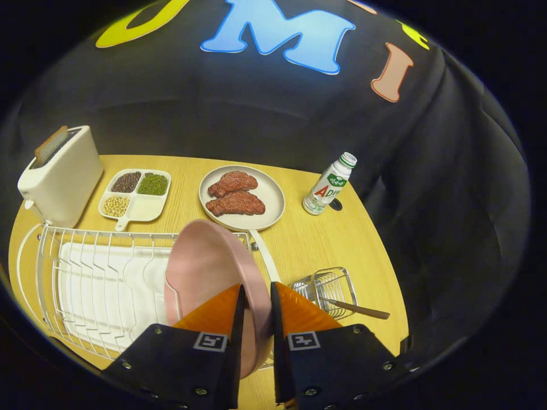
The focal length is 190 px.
Query: Camera-wise, pixel (303, 327) or the worktop @ (323, 238), which is closer?
Result: pixel (303, 327)
Query: Checking: how far is pixel (303, 327) from the worktop @ (323, 238)?
Result: 37.9 centimeters
Query: Give me the depth of pixel (339, 253).
Result: 42.1 centimeters
Query: In terms of depth, which comes first from the camera: pixel (219, 307) or pixel (355, 234)?
Result: pixel (219, 307)
Query: I want to know how far pixel (254, 272) is from the camera.
Result: 11.5 centimeters
Query: What's the distance from my viewpoint to pixel (248, 109)?
Result: 42.5 centimeters
Query: How far does the camera sit from pixel (306, 312)?
Result: 9.1 centimeters
